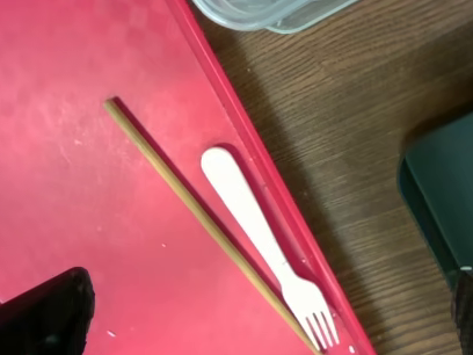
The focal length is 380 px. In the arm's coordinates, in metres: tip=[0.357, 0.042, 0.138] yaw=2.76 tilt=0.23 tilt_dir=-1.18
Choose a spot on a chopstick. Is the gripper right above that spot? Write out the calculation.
Chopstick: at (115, 110)
Going straight down, the gripper lands at: (311, 143)
Error right in the image ≈ -0.129 m
Error up in the image ≈ 0.018 m
Image right, in the arm's axes = (cos(yaw), sin(yaw)) = (cos(2.76), sin(2.76)) = (-0.928, 0.372)
Image up, in the arm's axes = (-sin(yaw), cos(yaw)) = (-0.372, -0.928)
Move = error right × image right + error up × image up = -0.129 × (-0.928, 0.372) + 0.018 × (-0.372, -0.928) = (0.113, -0.065) m
Target = tip + move = (0.357, 0.042) + (0.113, -0.065) = (0.470, -0.023) m
Length of the move = √(0.113² + (-0.065)²) = 0.130 m
Lined up (within 0.02 m)? 0.130 ≥ 0.02, so no
